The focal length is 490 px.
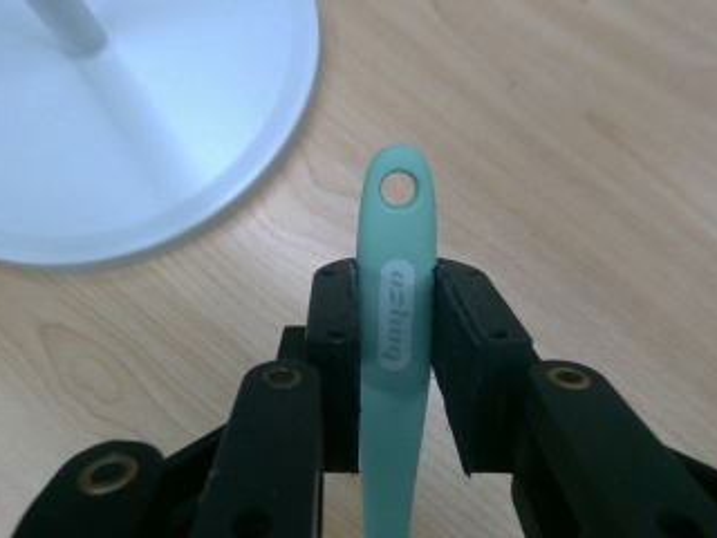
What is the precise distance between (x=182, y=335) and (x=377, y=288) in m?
0.119

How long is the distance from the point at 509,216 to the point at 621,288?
5.4 cm

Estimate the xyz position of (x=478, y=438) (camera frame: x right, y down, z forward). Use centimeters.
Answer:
(2.0, 2.8, 7.9)

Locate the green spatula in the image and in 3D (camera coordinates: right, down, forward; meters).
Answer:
(397, 281), at (0.008, 0.003, 0.102)

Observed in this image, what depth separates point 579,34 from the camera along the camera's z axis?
0.230 m

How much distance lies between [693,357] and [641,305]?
0.028m

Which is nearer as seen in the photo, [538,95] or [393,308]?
[393,308]

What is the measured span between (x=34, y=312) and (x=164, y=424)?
0.072 m

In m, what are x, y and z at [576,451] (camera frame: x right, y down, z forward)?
(0.026, 0.021, 0.057)

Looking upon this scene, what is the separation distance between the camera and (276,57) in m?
0.214

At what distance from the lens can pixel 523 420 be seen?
0.074 metres

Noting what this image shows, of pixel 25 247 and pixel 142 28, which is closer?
pixel 25 247

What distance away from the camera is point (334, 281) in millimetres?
96

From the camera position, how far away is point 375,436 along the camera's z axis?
0.122 metres

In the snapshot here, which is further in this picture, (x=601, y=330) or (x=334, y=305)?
(x=601, y=330)

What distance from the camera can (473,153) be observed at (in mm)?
215

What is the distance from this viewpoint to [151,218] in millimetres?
195

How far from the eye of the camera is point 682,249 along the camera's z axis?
8.09 inches
